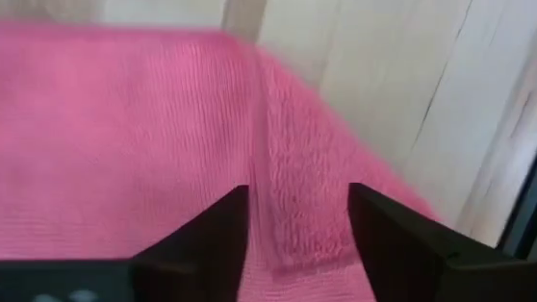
(1) Tell me if the pink towel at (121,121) is further right than the fingers.
Solution: no
(2) what's the forward distance to the pink towel from the fingertips along the tool axis
Solution: 1.5cm
